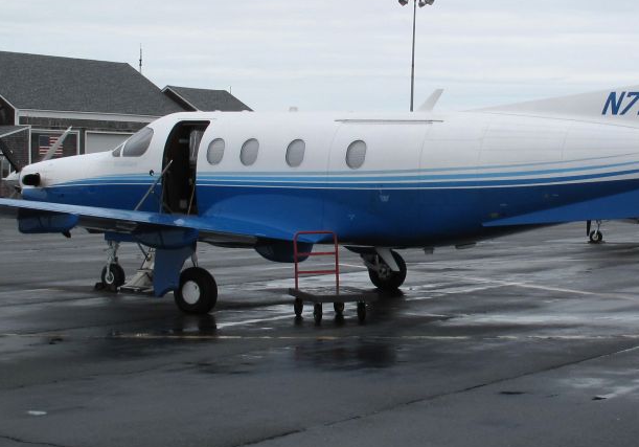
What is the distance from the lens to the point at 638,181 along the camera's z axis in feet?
48.3

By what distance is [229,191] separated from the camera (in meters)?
18.3

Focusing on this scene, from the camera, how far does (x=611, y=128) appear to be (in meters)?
15.2

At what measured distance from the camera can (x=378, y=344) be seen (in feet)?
44.8

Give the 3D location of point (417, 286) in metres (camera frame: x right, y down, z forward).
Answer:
(1.92, 1.23, 20.73)

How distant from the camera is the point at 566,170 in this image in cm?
1511

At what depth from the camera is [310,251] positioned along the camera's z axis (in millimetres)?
17329

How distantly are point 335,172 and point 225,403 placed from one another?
742cm

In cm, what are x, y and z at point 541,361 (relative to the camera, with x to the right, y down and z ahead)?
(255, 159, 1217)

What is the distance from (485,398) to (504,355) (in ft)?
8.30

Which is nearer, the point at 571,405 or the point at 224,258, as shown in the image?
the point at 571,405

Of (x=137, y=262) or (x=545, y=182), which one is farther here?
(x=137, y=262)

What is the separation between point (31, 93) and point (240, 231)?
51829mm

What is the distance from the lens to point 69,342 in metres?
14.2

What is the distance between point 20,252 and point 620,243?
17813 mm

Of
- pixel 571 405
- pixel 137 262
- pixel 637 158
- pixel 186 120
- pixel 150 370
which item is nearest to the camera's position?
pixel 571 405

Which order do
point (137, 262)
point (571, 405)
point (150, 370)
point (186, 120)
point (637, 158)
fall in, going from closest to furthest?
point (571, 405), point (150, 370), point (637, 158), point (186, 120), point (137, 262)

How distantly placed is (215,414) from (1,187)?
5488 centimetres

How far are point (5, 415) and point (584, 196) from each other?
8674mm

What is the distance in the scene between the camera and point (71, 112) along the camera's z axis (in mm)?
65485

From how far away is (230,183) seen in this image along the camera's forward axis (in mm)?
18249

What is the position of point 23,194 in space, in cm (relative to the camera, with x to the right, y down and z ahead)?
(-572, -58, 2105)

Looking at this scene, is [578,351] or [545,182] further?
[545,182]
